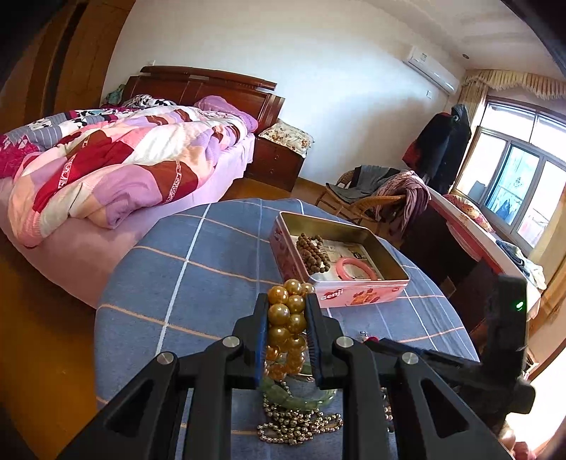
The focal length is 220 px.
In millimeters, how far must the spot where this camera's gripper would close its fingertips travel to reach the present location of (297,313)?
26

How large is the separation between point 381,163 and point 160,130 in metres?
2.50

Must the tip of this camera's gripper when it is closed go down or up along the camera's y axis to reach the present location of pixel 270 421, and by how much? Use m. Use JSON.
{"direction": "down", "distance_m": 0.108}

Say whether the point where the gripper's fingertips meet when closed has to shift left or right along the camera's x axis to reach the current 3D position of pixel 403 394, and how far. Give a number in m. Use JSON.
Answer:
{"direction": "right", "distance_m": 0.038}

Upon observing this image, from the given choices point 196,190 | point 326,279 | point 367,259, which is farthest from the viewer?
point 196,190

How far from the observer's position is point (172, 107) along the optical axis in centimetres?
124.8

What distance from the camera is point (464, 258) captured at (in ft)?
3.90

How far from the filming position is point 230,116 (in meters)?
1.59

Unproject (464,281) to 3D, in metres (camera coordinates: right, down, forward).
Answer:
(1.056, 0.221, 0.948)

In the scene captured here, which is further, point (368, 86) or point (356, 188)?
point (368, 86)

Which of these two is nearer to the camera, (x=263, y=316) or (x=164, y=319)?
(x=263, y=316)

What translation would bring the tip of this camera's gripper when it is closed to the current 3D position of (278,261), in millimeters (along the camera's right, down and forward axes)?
(-9, -10, 172)

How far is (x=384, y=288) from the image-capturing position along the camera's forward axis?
11.25 inches

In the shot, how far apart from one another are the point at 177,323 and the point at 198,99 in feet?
8.03

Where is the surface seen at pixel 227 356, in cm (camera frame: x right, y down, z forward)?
(-2.0, 3.9, 6.6)

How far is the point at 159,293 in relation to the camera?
0.19 metres

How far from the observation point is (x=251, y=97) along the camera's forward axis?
1.87 meters

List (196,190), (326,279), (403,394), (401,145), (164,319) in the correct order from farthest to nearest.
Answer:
(401,145) > (196,190) > (326,279) > (164,319) > (403,394)

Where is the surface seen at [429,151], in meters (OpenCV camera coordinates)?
(1.486, -0.946, 1.727)

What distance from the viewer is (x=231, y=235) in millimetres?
308

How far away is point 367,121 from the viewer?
84.07 inches

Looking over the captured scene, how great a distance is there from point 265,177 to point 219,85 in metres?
1.18

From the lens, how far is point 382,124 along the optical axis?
213.9 centimetres

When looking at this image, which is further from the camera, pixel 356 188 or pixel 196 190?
pixel 356 188

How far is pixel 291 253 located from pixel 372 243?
20.7 cm

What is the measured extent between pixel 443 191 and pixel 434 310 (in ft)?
6.96

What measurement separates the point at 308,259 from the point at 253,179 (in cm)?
204.9
